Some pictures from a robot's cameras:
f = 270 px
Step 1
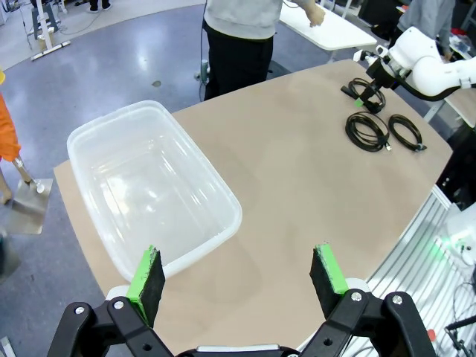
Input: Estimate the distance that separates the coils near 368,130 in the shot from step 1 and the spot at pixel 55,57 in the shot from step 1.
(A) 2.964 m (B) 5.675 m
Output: (A) 2.964 m
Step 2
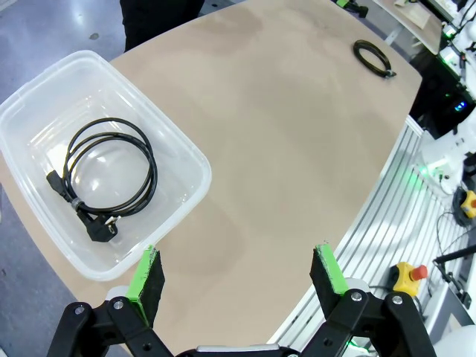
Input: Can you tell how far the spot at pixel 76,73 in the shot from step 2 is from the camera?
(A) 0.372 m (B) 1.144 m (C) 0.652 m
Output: (A) 0.372 m
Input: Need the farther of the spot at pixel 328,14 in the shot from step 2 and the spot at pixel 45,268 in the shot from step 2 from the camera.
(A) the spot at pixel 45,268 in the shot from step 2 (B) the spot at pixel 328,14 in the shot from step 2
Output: (A) the spot at pixel 45,268 in the shot from step 2
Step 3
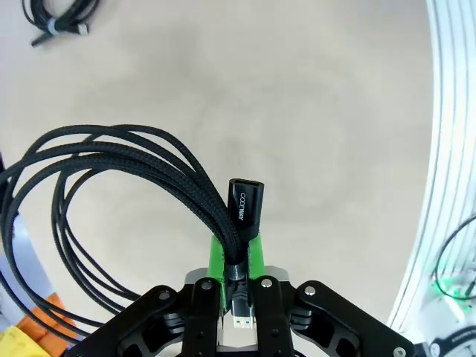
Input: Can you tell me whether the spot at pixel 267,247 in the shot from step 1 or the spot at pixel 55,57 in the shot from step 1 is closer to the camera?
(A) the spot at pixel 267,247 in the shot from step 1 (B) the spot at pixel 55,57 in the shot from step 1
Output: (A) the spot at pixel 267,247 in the shot from step 1
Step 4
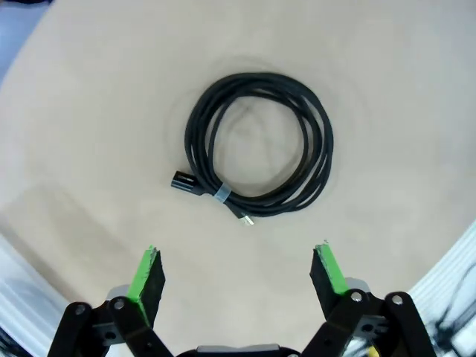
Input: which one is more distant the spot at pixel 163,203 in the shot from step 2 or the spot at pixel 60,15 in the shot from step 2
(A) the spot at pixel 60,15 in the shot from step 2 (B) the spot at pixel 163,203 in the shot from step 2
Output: (A) the spot at pixel 60,15 in the shot from step 2
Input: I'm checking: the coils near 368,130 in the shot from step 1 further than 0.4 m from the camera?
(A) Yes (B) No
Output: (A) Yes
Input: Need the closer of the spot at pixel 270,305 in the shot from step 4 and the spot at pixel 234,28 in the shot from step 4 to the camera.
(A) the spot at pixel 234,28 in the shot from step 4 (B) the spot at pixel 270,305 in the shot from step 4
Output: (A) the spot at pixel 234,28 in the shot from step 4
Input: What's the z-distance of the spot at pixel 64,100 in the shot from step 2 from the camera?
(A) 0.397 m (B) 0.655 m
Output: (A) 0.397 m
